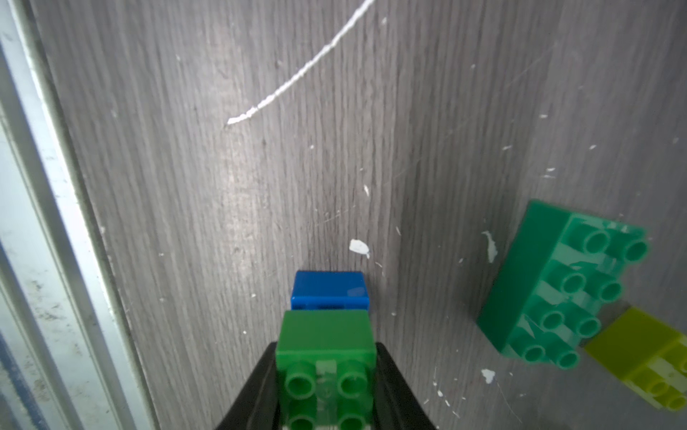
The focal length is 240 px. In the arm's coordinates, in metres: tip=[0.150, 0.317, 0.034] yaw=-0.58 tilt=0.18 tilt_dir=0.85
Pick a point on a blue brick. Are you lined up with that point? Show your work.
Blue brick: at (323, 290)
Going straight down, the gripper lands at: (333, 354)
Offset right in the image ≈ -0.004 m
Offset up in the image ≈ 0.021 m
Image right, in the arm's axes = (cos(yaw), sin(yaw)) = (cos(-0.58), sin(-0.58)) = (0.836, -0.548)
Image up, in the arm's axes = (-sin(yaw), cos(yaw)) = (0.548, 0.836)
Move = offset right × image right + offset up × image up = -0.004 × (0.836, -0.548) + 0.021 × (0.548, 0.836) = (0.008, 0.020) m
Goal = tip + move = (0.150, 0.317) + (0.008, 0.020) = (0.158, 0.337) m
Length of the move = √(0.008² + 0.020²) = 0.022 m
Lined up (within 0.02 m)? 0.022 ≥ 0.02, so no
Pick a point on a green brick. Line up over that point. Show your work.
Green brick: at (571, 253)
Going straight down, the gripper lands at: (333, 354)
Offset right in the image ≈ 0.090 m
Offset up in the image ≈ 0.038 m
Image right, in the arm's axes = (cos(yaw), sin(yaw)) = (cos(-0.58), sin(-0.58)) = (0.836, -0.548)
Image up, in the arm's axes = (-sin(yaw), cos(yaw)) = (0.548, 0.836)
Move = offset right × image right + offset up × image up = 0.090 × (0.836, -0.548) + 0.038 × (0.548, 0.836) = (0.096, -0.018) m
Goal = tip + move = (0.150, 0.317) + (0.096, -0.018) = (0.246, 0.299) m
Length of the move = √(0.096² + (-0.018)²) = 0.098 m
Lined up to begin with (within 0.02 m)? 0.098 ≥ 0.02, so no
